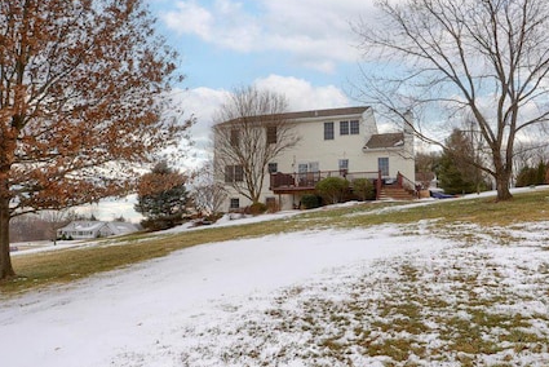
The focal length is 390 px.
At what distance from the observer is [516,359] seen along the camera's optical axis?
3.24 meters

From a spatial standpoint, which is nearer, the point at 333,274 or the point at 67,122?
the point at 333,274

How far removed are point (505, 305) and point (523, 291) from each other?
1.90 feet

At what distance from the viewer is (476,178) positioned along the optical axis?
29215 millimetres

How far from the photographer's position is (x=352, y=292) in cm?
574

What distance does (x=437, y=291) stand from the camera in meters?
5.27

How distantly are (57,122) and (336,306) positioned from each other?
7671 mm

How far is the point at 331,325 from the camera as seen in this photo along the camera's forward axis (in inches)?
184

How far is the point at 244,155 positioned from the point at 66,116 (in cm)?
2015

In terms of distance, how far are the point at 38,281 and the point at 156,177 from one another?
12.6ft

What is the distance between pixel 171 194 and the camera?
1163 inches

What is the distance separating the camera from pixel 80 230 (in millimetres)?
55494

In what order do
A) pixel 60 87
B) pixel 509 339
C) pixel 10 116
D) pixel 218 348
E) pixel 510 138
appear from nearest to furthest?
pixel 509 339 < pixel 218 348 < pixel 10 116 < pixel 60 87 < pixel 510 138

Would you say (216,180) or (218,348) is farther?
(216,180)

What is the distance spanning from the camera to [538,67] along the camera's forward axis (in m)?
13.0

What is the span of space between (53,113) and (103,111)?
109 cm

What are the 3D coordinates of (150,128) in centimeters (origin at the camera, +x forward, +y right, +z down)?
(1077, -317, -142)

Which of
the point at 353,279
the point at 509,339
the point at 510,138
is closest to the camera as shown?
the point at 509,339

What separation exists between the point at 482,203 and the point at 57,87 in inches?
564

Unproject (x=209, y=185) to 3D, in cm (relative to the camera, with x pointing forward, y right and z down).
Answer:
(3385, -525, 22)

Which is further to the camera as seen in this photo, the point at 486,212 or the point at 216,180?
the point at 216,180

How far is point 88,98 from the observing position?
1016cm

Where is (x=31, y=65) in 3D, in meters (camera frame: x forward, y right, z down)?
(10.16, -5.65, -2.77)
